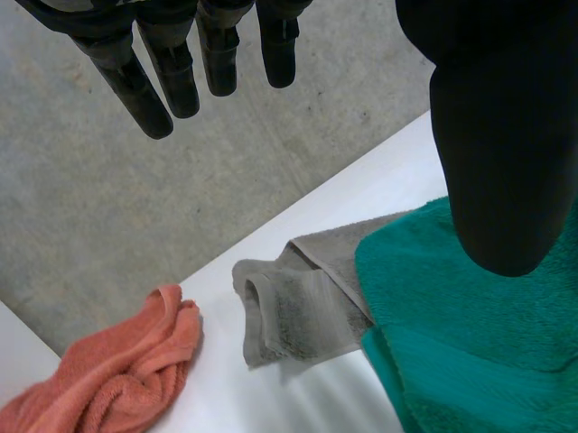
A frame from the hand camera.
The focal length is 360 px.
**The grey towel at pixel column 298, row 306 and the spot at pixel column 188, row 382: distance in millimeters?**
Approximately 154 mm

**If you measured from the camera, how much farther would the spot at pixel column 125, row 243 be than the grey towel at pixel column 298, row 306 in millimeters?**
Approximately 321 mm

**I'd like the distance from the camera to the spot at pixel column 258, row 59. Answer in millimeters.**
Approximately 689 mm

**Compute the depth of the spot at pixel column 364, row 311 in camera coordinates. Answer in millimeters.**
Approximately 315 mm

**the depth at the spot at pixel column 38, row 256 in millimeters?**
Approximately 614 mm

